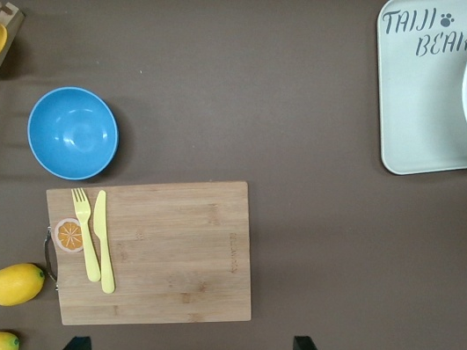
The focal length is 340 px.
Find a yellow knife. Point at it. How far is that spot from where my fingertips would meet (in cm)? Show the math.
Where the fingertips would meet: pixel (193, 343), depth ≈ 16.4 cm
Yellow knife: pixel (99, 219), depth ≈ 55.6 cm
Forward = object depth − fingertip depth = 55.6 − 16.4 = 39.2 cm
Right of the fingertips ≈ -17.7 cm
Down from the fingertips ≈ -5.5 cm
Total distance = √(forward² + right² + down²) = √(39.2² + (-17.7)² + (-5.5)²) = 43.4 cm
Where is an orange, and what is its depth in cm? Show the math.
Pixel: (68, 237)
Edges: (68, 218), (68, 251)
Apparent size = 251 − 218 = 33 px
Physical size ≈ 5.6 cm
Depth = focal length × physical size ÷ apparent size = 340 × 5.6 ÷ 33 = 57.7 cm
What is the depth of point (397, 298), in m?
0.578
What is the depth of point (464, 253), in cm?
56.4
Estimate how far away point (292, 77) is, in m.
0.532
